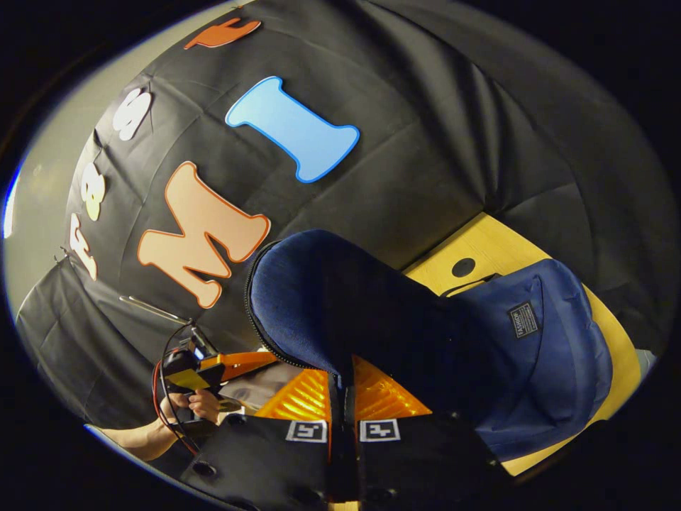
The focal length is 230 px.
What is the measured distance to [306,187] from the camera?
0.432m

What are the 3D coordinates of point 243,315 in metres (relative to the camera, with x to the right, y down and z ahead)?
(-0.294, 0.204, 0.621)

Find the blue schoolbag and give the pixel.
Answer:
(536,355)

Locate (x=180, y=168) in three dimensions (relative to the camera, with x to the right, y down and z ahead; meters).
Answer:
(-0.377, -0.235, 0.401)

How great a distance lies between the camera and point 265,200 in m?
0.447

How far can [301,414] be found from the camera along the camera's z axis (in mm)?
76

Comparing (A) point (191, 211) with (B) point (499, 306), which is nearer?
(B) point (499, 306)

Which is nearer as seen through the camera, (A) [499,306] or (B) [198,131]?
(A) [499,306]

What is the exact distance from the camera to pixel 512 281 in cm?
25.0

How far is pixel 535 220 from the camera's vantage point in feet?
1.308

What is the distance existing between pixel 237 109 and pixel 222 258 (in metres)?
0.402

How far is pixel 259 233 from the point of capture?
1.592ft

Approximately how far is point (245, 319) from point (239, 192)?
0.427 meters

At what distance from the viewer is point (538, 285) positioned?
0.698 feet

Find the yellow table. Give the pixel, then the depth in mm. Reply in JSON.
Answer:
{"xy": [493, 245], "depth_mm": 386}

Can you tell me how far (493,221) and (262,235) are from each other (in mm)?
529

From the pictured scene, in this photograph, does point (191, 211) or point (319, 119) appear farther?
point (191, 211)

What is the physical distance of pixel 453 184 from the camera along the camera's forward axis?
425mm

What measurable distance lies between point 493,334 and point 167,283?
2.644ft
